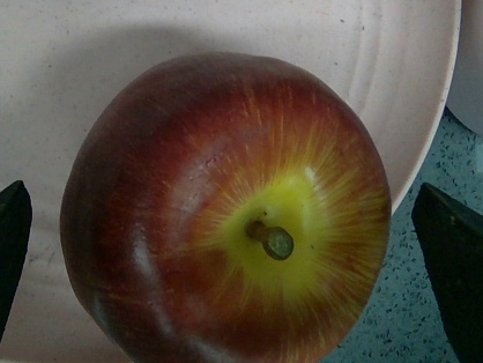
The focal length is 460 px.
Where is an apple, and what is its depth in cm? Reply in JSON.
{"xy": [225, 210], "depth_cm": 8.8}
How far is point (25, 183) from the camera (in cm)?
14.5
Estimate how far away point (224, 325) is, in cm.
8.7
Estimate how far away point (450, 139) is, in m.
0.202
